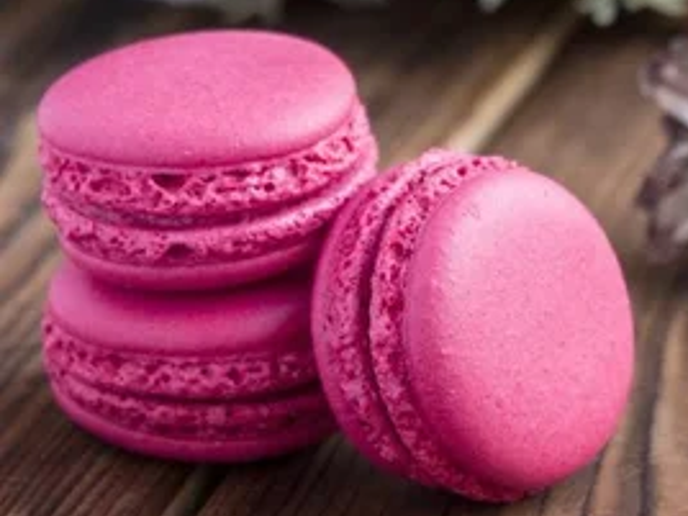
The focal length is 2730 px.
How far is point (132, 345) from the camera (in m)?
0.355
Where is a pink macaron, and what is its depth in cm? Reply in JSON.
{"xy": [473, 327], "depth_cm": 34.2}
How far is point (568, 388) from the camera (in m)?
0.349
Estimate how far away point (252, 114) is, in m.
0.354
